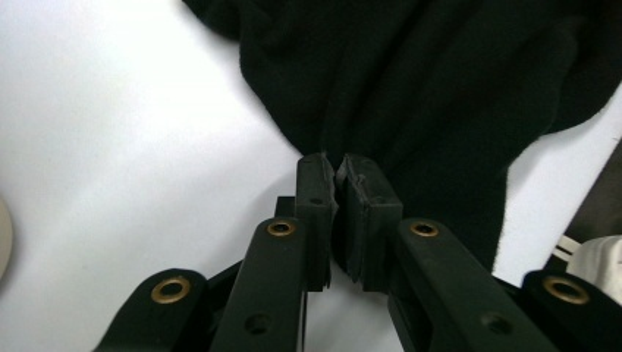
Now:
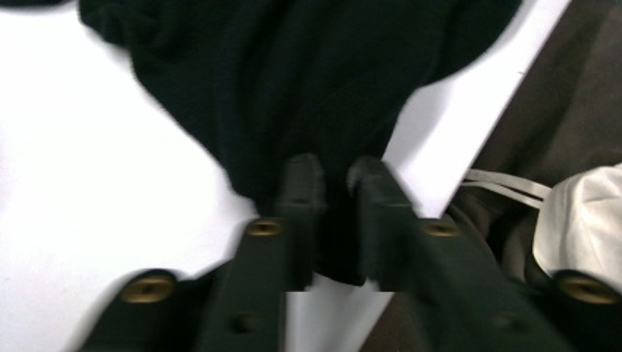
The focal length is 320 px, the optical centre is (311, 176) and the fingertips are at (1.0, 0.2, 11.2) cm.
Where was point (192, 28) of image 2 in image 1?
[305, 32]
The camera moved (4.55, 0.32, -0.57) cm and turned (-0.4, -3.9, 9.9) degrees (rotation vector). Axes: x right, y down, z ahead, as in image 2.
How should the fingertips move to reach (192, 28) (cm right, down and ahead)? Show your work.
Match in image 1: (305, 32)
Lens distortion: small
Without the rotation = (305, 32) rotated by (0.4, 3.9, -9.9) degrees = (302, 31)
Parallax in x = 302 - 192 = 110 px
Pixels from centre = 302 - 311 = -9 px
Depth = (focal length · move right - pixels from centre · move ahead) / parallax = (320 · 4.55 - (-9) · (-0.57)) / 110 = (1456 - 5.13) / 110 = 1450.87 / 110 = 13.2 cm
Right of the camera = (x - centre x) · depth / focal length = (192 - 311) · 13.2 / 320 = -4.9 cm
Down from the camera = (y - centre y) · depth / focal length = (28 - 176) · 13.2 / 320 = -6.1 cm
Offset = (right, down, depth) - fingertips = (-4.9, -6.1, 13.2) - (1.0, 0.2, 11.2) = (-5.9, -6.3, 2.0) cm
Between the fingers? no
